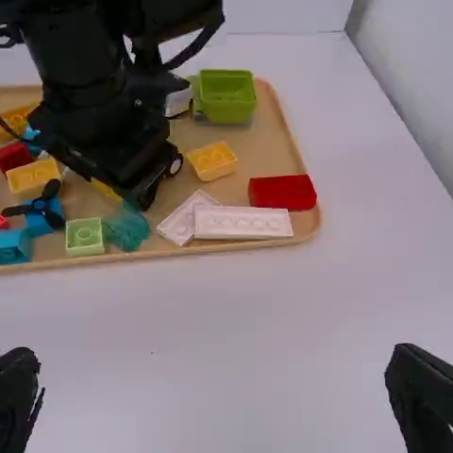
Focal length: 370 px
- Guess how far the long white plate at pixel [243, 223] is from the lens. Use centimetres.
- Approximately 36.0 centimetres.
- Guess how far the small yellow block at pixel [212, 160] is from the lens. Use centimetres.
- Approximately 39.8 centimetres.
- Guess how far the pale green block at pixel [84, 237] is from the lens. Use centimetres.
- Approximately 33.9 centimetres.
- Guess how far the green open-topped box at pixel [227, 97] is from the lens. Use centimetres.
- Approximately 46.2 centimetres.
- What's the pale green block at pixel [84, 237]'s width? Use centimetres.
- Approximately 3.3 centimetres.
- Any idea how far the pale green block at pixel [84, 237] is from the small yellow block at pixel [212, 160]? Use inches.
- Approximately 6.1 inches.
